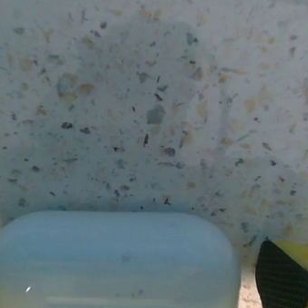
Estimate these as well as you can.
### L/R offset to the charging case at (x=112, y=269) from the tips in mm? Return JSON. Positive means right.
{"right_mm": -2}

